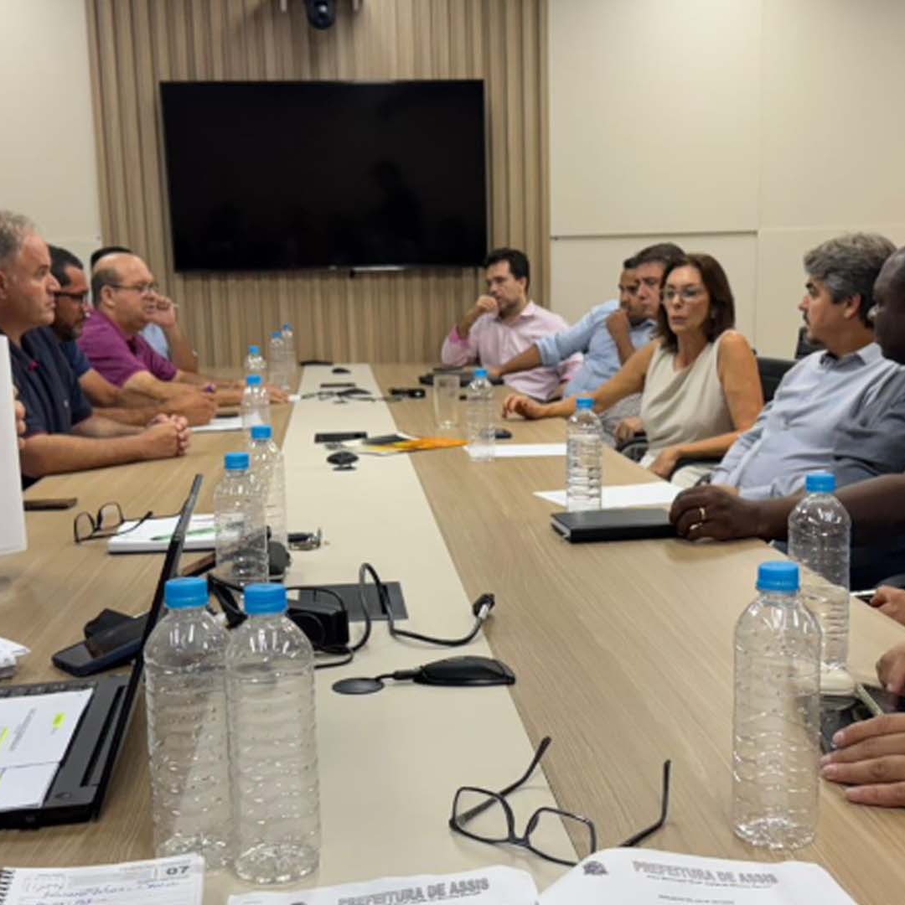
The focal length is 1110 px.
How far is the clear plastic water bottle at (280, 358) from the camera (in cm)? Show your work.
Edge pixels: (282, 329), (286, 395)
Physical span ≈ 37.0 cm
Span in the image = √((286 - 282)² + (395 - 329)²) = 66 px
Distance from the camera = focal length × physical span / span in the image = 1110 × 37.0 / 66 = 622.3 cm
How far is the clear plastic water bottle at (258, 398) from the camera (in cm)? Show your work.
Edge pixels: (254, 373), (256, 426)
Physical span ≈ 18.6 cm
Span in the image = √((256 - 254)² + (426 - 373)²) = 53 px
Distance from the camera = focal length × physical span / span in the image = 1110 × 18.6 / 53 = 389.5 cm
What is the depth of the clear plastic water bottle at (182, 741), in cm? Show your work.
Edge pixels: (184, 577), (190, 855)
Physical span ≈ 28.4 cm
Span in the image = √((190 - 184)² + (855 - 577)²) = 278 px
Distance from the camera = focal length × physical span / span in the image = 1110 × 28.4 / 278 = 113.4 cm
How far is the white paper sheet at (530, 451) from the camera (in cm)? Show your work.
Edge pixels: (493, 451), (565, 449)
Physical span ≈ 21.1 cm
Span in the image = √((565 - 493)² + (451 - 449)²) = 72 px
Distance from the camera = focal length × physical span / span in the image = 1110 × 21.1 / 72 = 325.3 cm
